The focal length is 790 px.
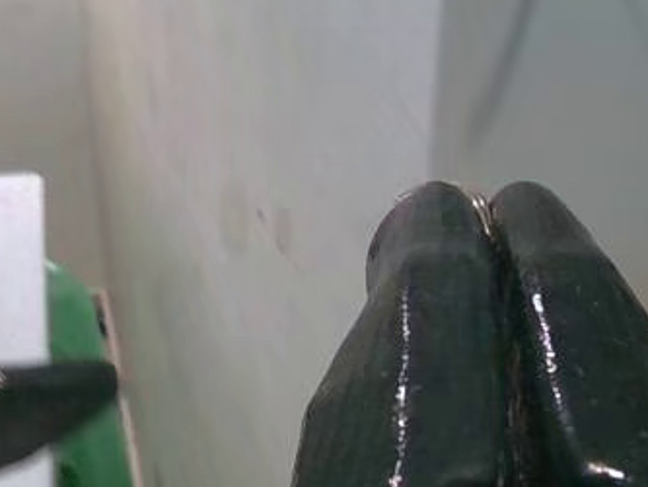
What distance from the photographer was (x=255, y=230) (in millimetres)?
397

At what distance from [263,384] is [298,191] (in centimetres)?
13.9

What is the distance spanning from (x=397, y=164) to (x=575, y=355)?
148mm

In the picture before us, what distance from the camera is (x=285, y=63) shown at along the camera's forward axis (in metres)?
0.314

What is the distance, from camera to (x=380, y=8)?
20.9 cm

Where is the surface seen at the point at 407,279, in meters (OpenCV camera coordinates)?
(0.008, 0.003, 0.072)

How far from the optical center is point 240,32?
39.1cm

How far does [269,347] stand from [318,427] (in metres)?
0.332

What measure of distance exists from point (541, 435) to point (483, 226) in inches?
1.25

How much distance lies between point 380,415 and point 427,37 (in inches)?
5.39

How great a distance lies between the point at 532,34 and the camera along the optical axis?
13.5 cm

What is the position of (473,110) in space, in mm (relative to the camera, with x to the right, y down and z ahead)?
(32, -28, 162)

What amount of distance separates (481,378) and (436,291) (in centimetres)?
1.0

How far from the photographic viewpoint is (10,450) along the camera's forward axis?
0.763 ft

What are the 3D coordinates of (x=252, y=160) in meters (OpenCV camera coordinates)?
(-0.034, -0.041, 0.391)

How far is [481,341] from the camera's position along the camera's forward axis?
0.066 m

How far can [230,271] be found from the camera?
0.471 m

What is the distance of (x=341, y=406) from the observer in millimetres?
65
